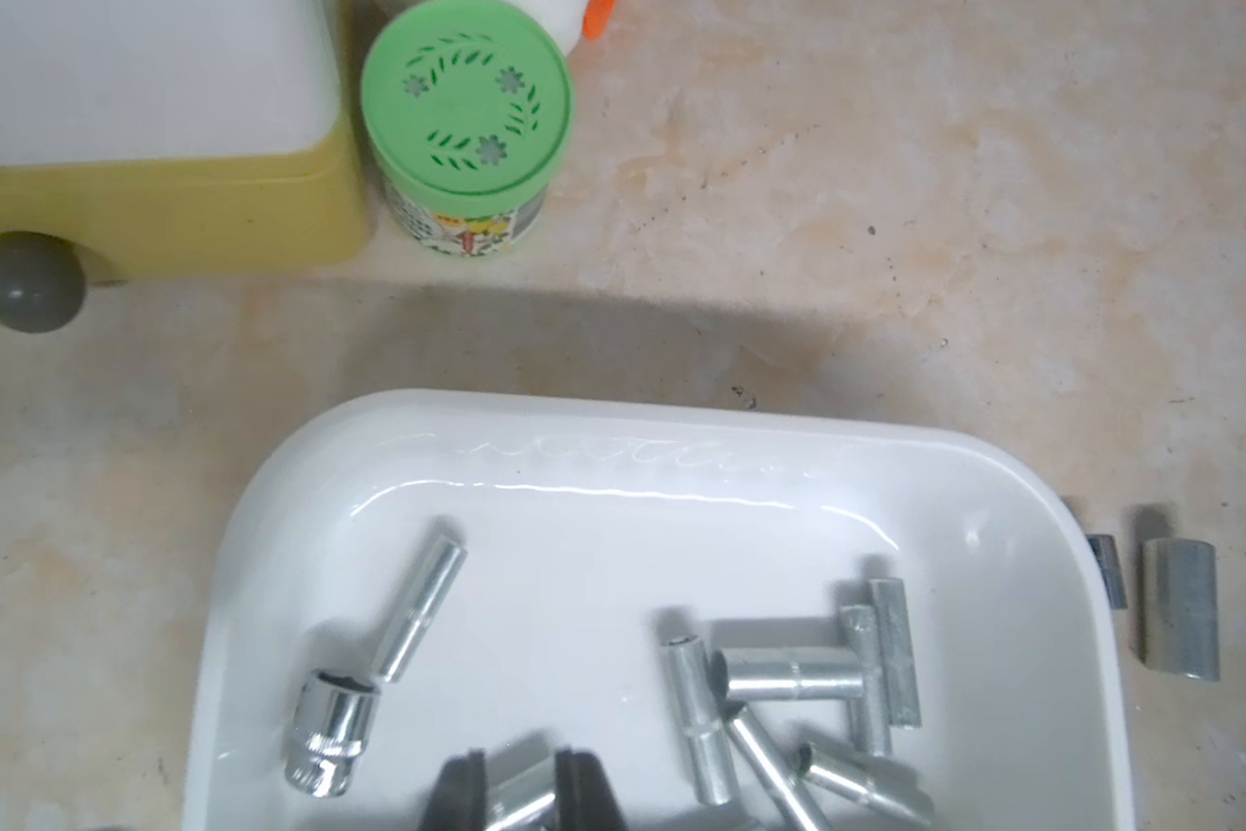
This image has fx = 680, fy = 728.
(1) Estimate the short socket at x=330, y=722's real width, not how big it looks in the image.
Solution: 2.4 centimetres
